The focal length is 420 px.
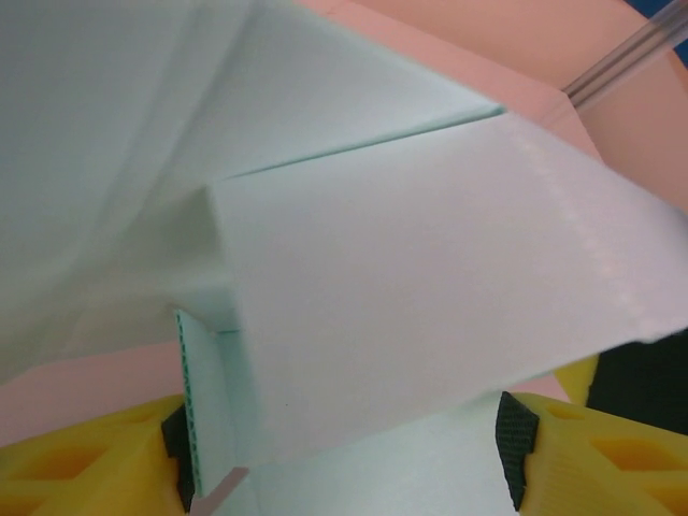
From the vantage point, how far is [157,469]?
73 mm

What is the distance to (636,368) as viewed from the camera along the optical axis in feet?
0.492

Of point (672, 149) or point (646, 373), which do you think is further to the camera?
point (672, 149)

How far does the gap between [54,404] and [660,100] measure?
793mm

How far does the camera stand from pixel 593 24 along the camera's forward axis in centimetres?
56.6

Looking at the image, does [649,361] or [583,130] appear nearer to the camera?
[649,361]

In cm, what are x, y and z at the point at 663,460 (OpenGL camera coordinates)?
(5.0, -3.2, -6.5)

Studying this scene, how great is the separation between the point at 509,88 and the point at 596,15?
0.519ft

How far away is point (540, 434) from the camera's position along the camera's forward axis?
7.5 centimetres

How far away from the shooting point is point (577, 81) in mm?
678

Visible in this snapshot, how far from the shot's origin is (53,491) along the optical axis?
58mm

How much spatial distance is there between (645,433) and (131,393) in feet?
0.570

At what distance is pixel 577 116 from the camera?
0.645 metres

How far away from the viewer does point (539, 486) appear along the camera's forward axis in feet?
0.247

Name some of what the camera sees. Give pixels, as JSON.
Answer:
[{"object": "folded panel", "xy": [430, 280]}]

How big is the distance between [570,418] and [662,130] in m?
0.726

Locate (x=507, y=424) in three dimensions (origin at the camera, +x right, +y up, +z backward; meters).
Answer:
(0.035, -0.035, -0.089)

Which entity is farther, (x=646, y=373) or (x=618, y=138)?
(x=618, y=138)
